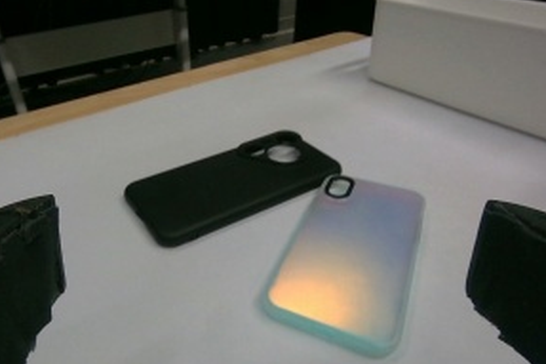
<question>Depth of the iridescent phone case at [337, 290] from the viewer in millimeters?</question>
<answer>235 mm.</answer>
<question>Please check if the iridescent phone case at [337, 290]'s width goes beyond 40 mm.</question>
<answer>Yes.</answer>
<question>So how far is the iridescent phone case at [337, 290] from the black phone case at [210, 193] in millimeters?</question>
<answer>118 mm.</answer>
